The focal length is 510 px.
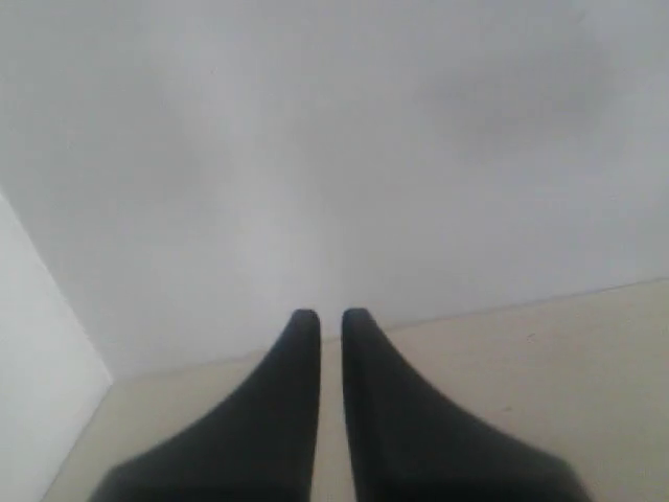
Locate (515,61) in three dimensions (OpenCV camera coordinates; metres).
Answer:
(0.157, -0.142, 0.444)

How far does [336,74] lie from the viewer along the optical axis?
1.507ft

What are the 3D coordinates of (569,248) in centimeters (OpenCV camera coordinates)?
(24.3, 2.1, 53.2)

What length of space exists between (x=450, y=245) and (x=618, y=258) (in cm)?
17.2

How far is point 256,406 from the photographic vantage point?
0.238 feet

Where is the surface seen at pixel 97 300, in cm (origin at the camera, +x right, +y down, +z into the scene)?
(-27.0, 8.4, 59.7)

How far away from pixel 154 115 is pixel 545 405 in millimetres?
445

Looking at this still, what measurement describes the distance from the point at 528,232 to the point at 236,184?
0.982 ft

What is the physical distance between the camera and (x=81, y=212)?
54.1cm

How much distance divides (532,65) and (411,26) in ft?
0.360

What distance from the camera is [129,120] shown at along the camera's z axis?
1.610 ft

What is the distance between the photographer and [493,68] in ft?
1.468

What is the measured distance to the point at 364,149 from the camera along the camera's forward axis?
1.613 ft

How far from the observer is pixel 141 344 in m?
0.628

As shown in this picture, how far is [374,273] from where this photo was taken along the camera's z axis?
0.561m

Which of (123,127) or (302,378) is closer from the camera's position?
(302,378)

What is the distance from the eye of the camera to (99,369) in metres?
0.645

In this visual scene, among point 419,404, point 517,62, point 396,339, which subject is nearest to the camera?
point 419,404

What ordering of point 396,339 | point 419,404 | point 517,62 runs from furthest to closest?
point 396,339 > point 517,62 > point 419,404

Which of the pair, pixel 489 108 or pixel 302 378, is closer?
pixel 302 378

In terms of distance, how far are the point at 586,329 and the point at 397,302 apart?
0.635 feet

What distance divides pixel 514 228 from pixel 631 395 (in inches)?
7.02

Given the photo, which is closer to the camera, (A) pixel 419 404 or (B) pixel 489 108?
(A) pixel 419 404
